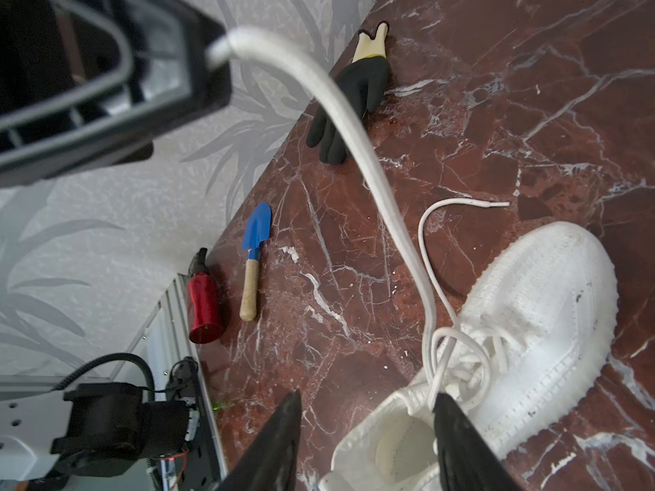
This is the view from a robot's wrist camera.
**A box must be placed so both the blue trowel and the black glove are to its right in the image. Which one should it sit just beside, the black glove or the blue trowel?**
the blue trowel

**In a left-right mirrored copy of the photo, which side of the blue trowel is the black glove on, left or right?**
left

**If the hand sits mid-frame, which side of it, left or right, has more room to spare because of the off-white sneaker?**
left

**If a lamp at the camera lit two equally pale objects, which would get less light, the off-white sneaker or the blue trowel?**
the blue trowel

